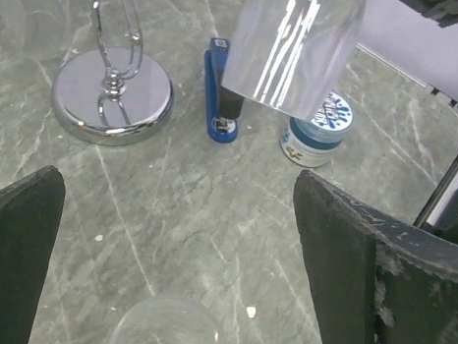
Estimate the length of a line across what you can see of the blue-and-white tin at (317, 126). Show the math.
Real size ≈ 8.9 cm
Opposite edges: (295, 161), (338, 95)
Apparent size = sqrt((338 - 295)^2 + (161 - 95)^2) = 79 px
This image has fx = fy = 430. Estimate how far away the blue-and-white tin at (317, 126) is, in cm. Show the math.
Depth = focal length * real size / apparent size = 430 * 8.9 / 79 = 48.4 cm
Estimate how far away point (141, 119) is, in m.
0.486
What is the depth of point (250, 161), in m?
0.494
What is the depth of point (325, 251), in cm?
11.4
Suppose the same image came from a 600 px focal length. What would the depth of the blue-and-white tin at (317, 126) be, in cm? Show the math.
Depth = focal length * real size / apparent size = 600 * 8.9 / 79 = 67.6 cm
